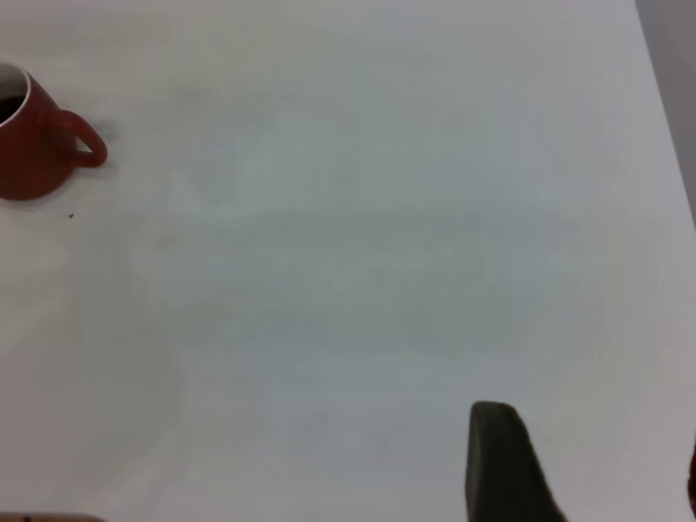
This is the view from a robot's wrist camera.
How much more remote from the camera is pixel column 482, row 113 than the cup at column 27, row 135 in centimeters?
Answer:
9.2 cm
What's the distance between pixel column 678, row 333 and pixel column 526, row 289 in centimeters?
Answer:
10.3 cm
From this vantage point, how far off is pixel column 678, row 333 in centimeters?
Answer:
45.4 cm
i need the depth for pixel column 606, row 34
(Unit: centimeters)
Answer:
59.0 cm
dist the cup at column 27, row 135 to pixel column 624, row 307 in centimeters?
Answer:
42.8 cm
Could you estimate how far pixel column 624, row 307 is from the camera in centimeters?
Answer:
46.4 cm
I want to know how far pixel column 594, row 63 is from pixel column 482, row 113. (Unit: centimeters)
Answer:
11.4 cm
depth from camera for pixel column 59, row 259
(Unit: centimeters)
Answer:
48.9 cm
